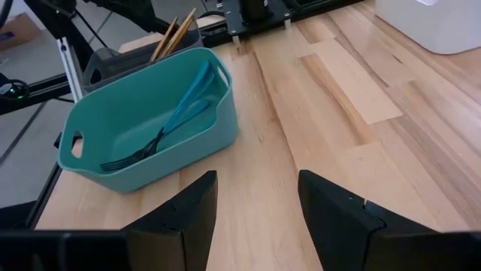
To grasp the teal tray at (150, 169), the jaws have to slide left.
The forward distance from the fingertips along the gripper's pointing direction to the teal tray at (150, 169) is 14.7 cm.
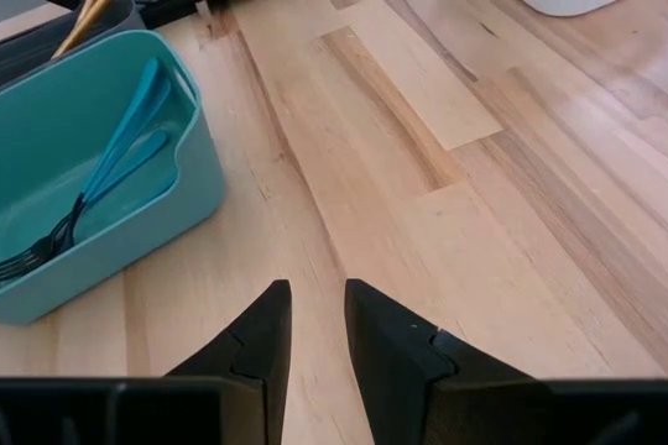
To grasp the dark fork at (17, 262), the jaws have to slide left.
The forward distance from the fingertips along the gripper's pointing direction to the dark fork at (17, 262) is 15.8 cm.
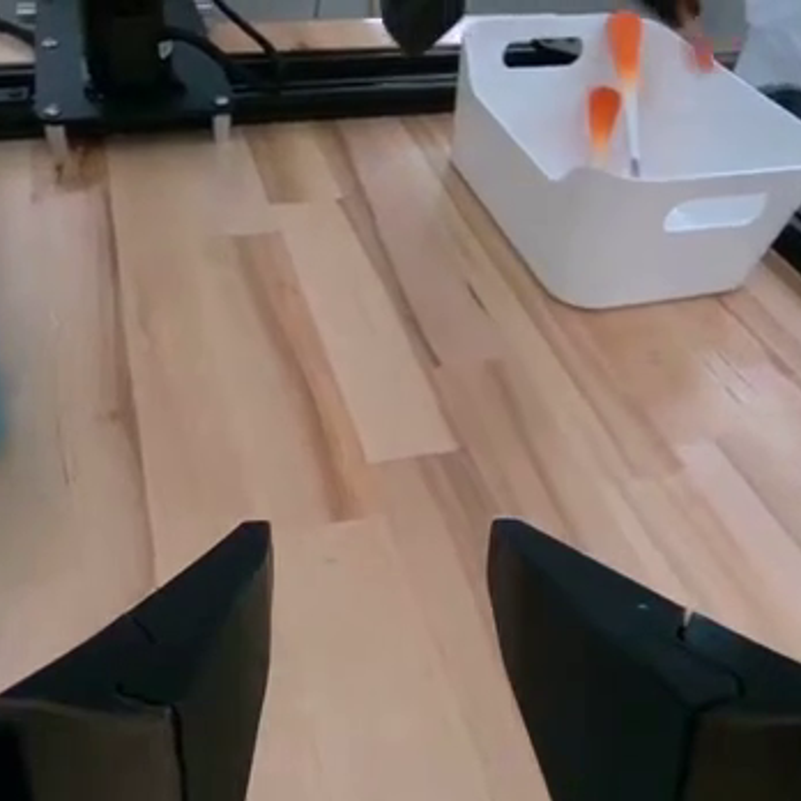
To grasp the white tray at (638, 219), the jaws have to slide right.
The forward distance from the fingertips along the gripper's pointing direction to the white tray at (638, 219) is 27.1 cm.
